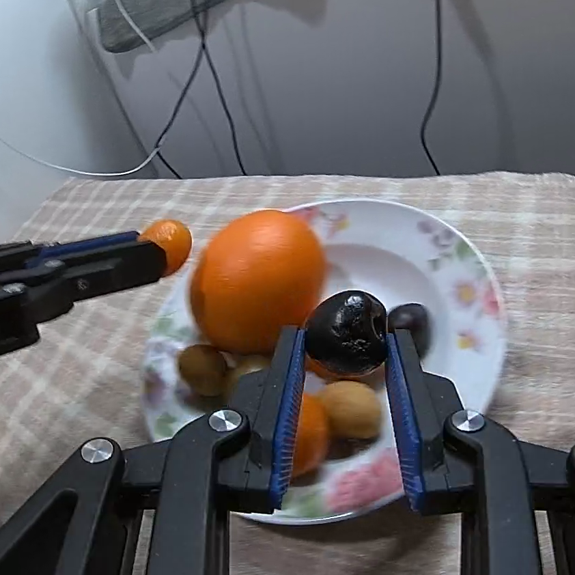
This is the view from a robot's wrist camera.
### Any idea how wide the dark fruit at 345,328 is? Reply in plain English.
It's about 2cm across.

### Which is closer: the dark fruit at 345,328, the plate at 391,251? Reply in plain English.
The dark fruit, by the look of it.

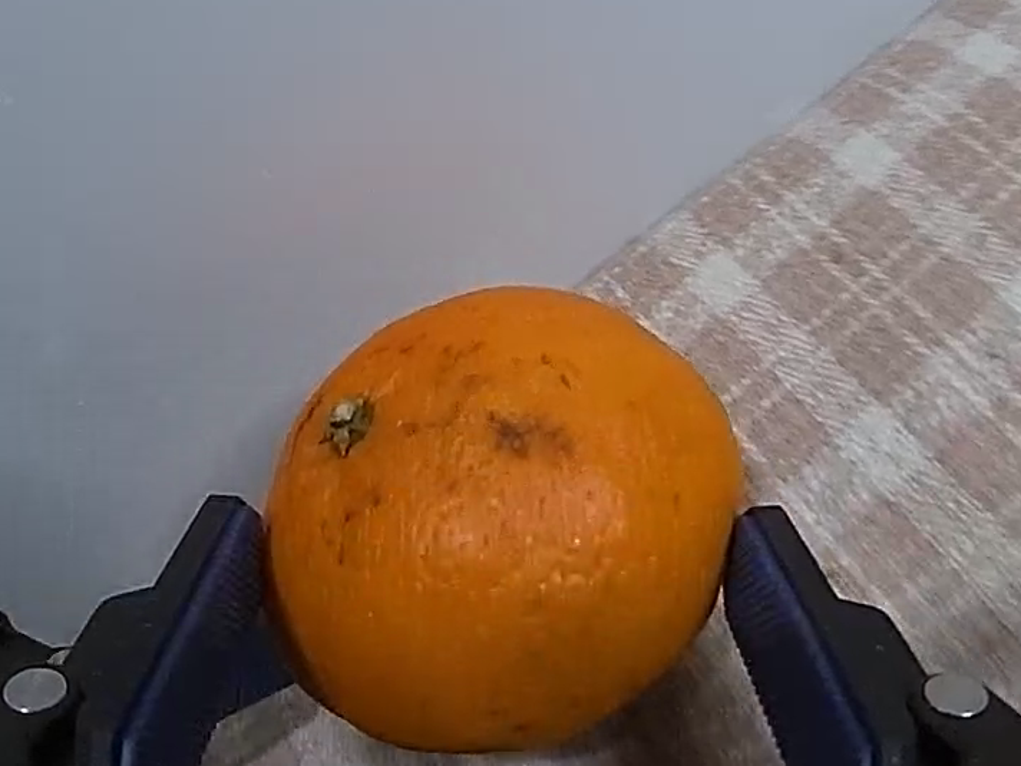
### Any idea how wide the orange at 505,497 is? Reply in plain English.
It's about 6cm across.

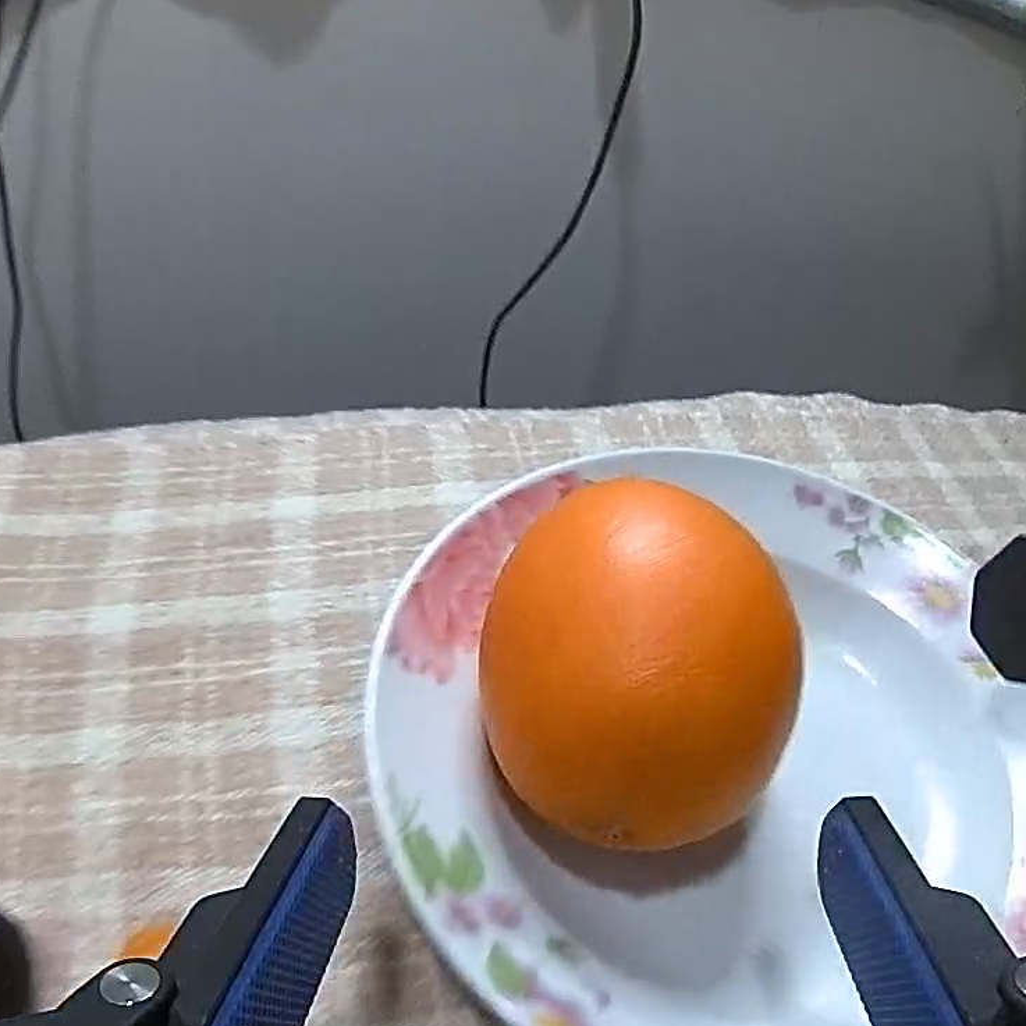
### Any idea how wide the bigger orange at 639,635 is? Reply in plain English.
It's about 6cm across.

